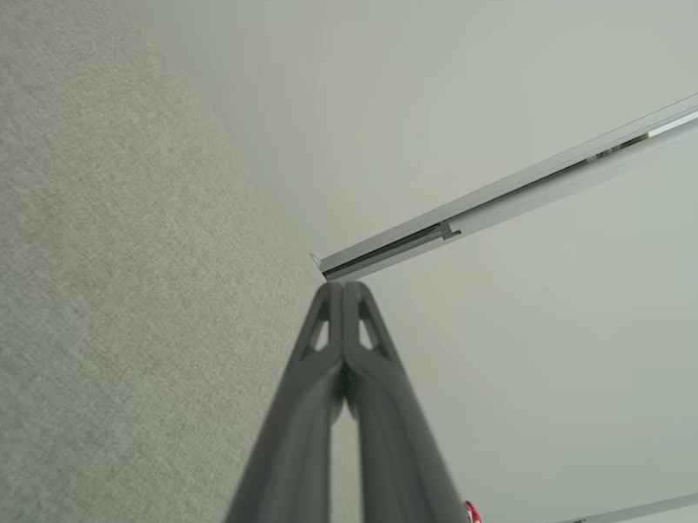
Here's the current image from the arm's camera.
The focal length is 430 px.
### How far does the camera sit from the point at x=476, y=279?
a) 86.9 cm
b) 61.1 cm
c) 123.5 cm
a

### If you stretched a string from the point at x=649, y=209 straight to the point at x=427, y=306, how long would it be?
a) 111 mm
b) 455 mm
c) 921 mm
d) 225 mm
b

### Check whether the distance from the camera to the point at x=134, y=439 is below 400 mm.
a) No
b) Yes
b

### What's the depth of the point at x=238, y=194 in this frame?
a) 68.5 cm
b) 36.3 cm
b

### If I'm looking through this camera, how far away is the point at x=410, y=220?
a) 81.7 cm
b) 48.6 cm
a

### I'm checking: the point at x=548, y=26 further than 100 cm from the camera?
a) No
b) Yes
a

